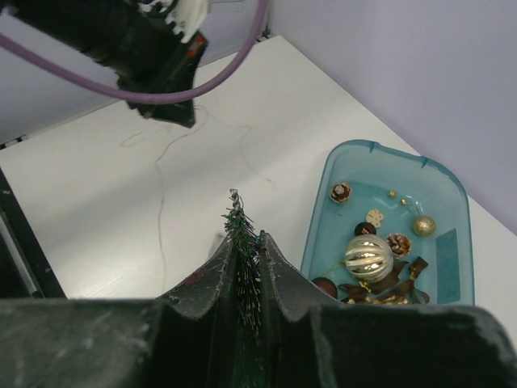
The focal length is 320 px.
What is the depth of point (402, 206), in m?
0.611
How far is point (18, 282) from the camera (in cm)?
47.0
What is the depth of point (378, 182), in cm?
61.9
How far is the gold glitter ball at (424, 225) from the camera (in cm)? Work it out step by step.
Actual size ≈ 3.7 cm
Edge pixels: (413, 225), (435, 225)
Size in the image = 435 - 413 = 22 px
Distance = focal length × actual size / size in the image = 320 × 3.7 / 22 = 53.8 cm
